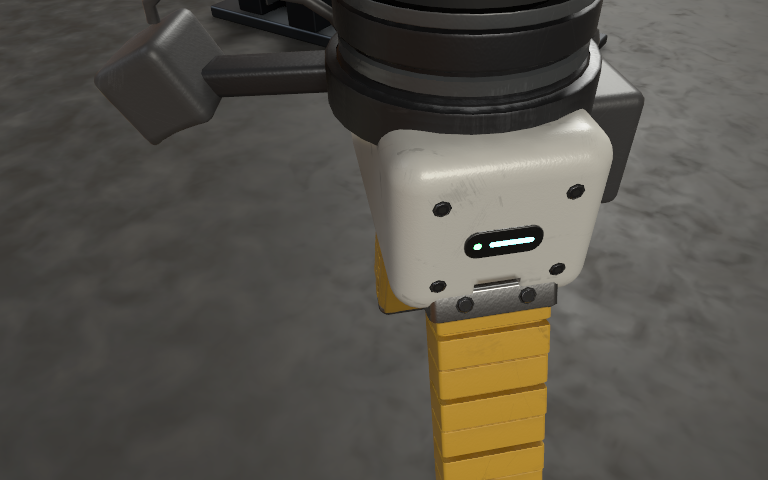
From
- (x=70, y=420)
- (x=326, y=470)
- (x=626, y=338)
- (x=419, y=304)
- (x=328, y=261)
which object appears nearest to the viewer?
(x=419, y=304)

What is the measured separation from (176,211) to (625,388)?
0.40 meters

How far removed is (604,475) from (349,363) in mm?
170

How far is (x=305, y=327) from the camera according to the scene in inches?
16.65

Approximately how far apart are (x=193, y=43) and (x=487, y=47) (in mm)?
78

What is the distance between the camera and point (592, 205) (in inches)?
5.32

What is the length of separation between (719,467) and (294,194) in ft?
1.27

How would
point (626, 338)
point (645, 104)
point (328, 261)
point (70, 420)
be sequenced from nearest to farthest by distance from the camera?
point (70, 420) < point (626, 338) < point (328, 261) < point (645, 104)

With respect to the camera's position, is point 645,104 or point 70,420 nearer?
point 70,420

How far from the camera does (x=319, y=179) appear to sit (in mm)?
563

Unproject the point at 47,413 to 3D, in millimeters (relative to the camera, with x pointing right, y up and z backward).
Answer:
(-215, -111, -374)

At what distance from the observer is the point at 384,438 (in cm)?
35.5

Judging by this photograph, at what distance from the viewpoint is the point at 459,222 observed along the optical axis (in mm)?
131

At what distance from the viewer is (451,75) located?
0.407ft

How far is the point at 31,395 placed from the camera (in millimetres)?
384

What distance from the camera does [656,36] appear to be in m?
0.80

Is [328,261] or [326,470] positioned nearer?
[326,470]

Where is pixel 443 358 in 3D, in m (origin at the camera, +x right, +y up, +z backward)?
(0.016, -0.031, -0.154)

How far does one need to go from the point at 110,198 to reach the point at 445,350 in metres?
0.48

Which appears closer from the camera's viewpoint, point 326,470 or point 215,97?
point 215,97

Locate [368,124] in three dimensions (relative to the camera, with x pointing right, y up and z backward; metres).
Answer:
(-0.004, 0.027, -0.136)

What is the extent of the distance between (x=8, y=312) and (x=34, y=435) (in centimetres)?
12.3

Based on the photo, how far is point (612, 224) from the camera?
0.50 metres
